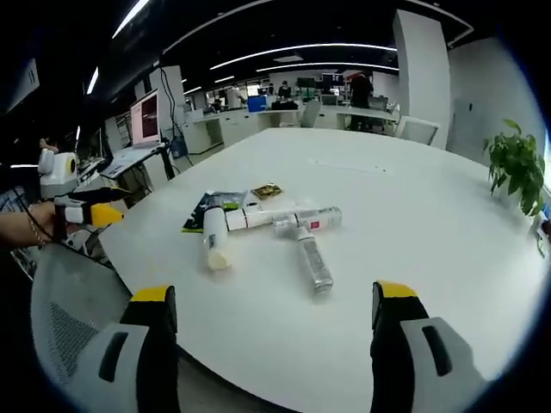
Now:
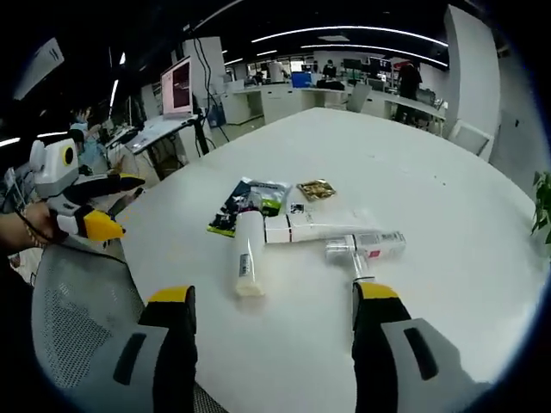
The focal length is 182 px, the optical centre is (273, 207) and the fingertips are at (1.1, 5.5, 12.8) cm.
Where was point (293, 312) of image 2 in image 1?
[254, 275]
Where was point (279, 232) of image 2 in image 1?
[237, 221]
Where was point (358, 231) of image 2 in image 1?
[300, 211]
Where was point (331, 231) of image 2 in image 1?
[277, 214]
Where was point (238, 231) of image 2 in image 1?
[205, 223]
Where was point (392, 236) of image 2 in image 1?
[327, 209]
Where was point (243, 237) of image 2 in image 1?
[210, 226]
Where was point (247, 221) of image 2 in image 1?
[212, 215]
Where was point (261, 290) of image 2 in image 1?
[227, 261]
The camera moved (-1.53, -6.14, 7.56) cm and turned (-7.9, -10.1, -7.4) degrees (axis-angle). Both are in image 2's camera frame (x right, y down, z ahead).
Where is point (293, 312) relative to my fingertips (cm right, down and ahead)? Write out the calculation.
In image 1: (254, 275)
Lens distortion: too large to triangulate
Estimated depth ≈ 18.9 cm
Right of the camera ≈ 2.3 cm
Down from the camera ≈ 12.5 cm
Offset = (right, down, depth) - fingertips = (2.3, 12.5, 18.9) - (1.1, 5.5, 12.8) = (1.2, 7.0, 6.1) cm
Between the fingers? no
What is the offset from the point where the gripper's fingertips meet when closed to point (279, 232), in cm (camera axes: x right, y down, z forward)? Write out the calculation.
In image 1: (237, 221)
Lens distortion: small
With the camera's turn undone = (237, 221) rotated by (7.9, 10.1, 7.4) degrees = (270, 193)
Disparity in y = 193 - 232 = -39 px
Pixels from centre = 193 - 207 = -14 px
Depth = (focal length * move down - pixels from centre * move ahead) / disparity = (182 * (-6.14) - (-14) * 7.56) / (-39) = (-1117.48 - (-105.84)) / (-39) = -1011.64 / (-39) = 25.9 cm
Right of the camera ≈ 0.8 cm
Down from the camera ≈ 3.7 cm
Offset = (right, down, depth) - fingertips = (0.8, 3.7, 25.9) - (1.1, 5.5, 12.8) = (-0.3, -1.8, 13.1) cm
Between the fingers? no
